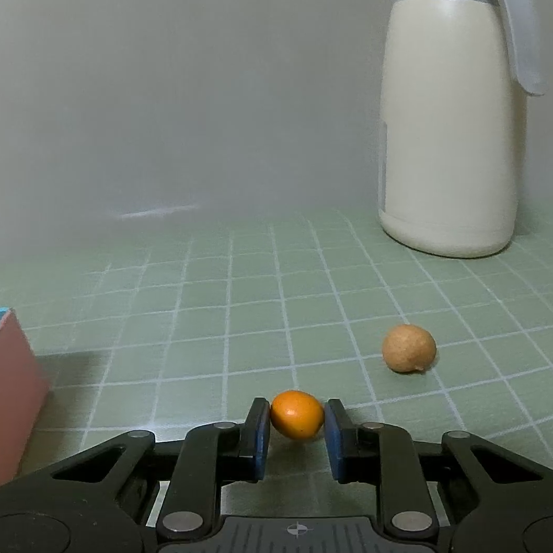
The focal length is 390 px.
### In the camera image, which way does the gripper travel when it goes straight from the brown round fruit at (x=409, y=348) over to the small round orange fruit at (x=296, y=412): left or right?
left

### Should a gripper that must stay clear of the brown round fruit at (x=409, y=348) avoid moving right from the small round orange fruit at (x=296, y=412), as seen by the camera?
yes

